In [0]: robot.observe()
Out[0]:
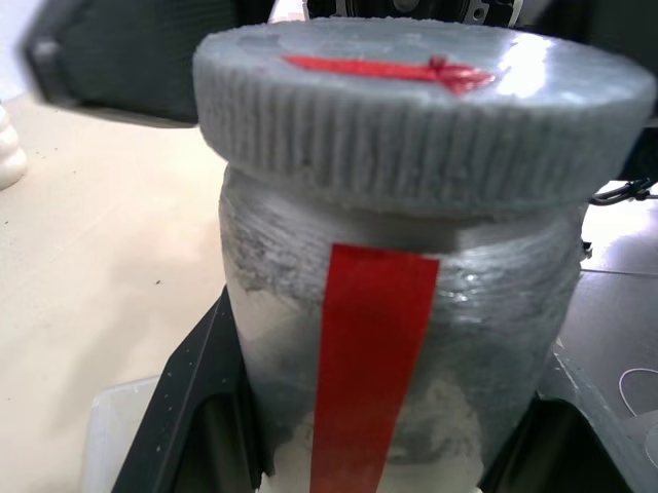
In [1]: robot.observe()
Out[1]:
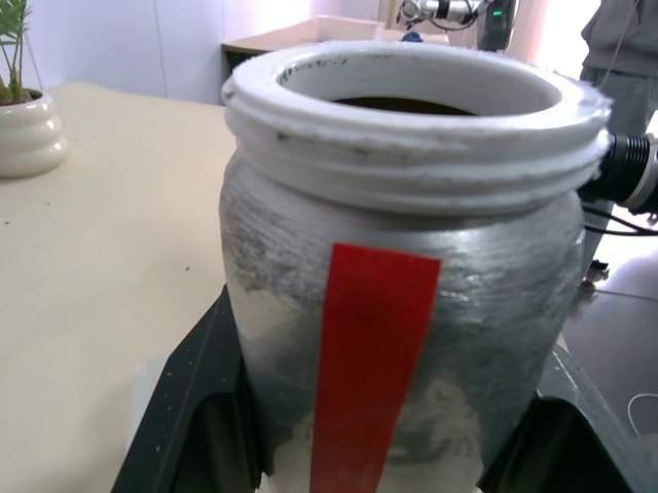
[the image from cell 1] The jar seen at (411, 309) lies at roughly 54 millimetres from the camera.
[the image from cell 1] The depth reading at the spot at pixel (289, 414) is 58 millimetres.
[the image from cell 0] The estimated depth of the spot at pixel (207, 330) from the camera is 70 millimetres.
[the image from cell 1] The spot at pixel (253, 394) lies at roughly 62 millimetres from the camera.
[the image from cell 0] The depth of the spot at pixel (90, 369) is 238 millimetres.
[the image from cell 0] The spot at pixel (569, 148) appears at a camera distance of 46 millimetres.
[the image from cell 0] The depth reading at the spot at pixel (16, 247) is 319 millimetres.
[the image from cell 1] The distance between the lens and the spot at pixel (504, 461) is 64 millimetres.
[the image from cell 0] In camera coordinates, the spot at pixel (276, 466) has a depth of 67 millimetres.
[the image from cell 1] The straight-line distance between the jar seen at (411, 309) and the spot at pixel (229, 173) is 33 millimetres.
